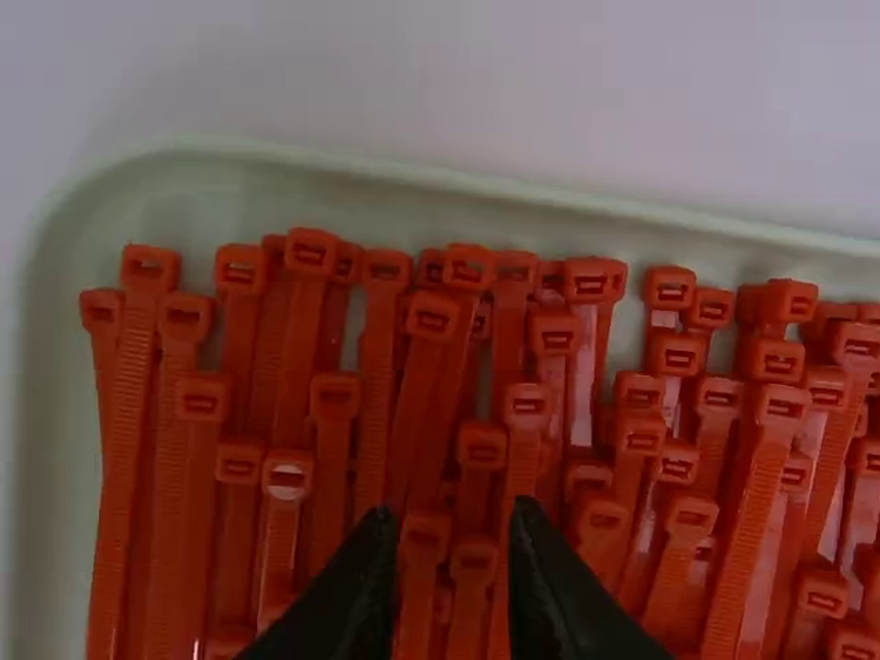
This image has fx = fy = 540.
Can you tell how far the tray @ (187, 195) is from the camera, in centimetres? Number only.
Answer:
10.2
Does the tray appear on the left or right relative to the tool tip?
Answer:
left
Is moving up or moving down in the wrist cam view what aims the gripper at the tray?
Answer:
up
